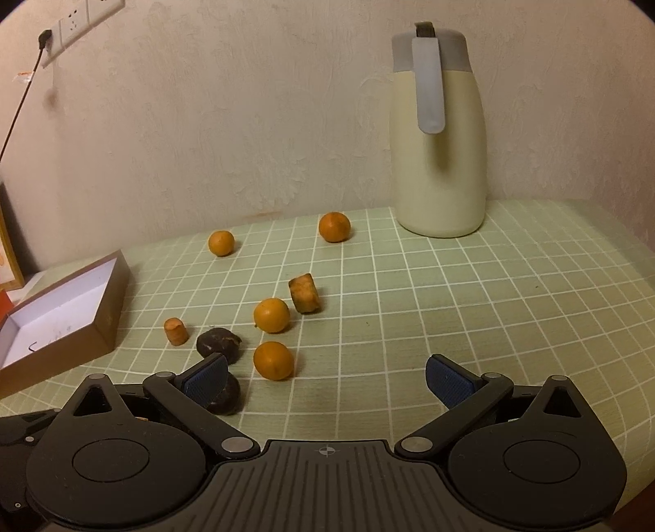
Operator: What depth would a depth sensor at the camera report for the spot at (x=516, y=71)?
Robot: 33.5cm.
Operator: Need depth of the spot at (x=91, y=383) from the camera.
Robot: 7.0cm.
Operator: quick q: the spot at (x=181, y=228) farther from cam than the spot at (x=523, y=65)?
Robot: Yes.
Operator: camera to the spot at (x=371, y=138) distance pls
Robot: 44.1cm.
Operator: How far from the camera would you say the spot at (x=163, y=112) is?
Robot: 41.7cm.
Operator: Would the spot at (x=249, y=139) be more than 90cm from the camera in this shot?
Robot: No.
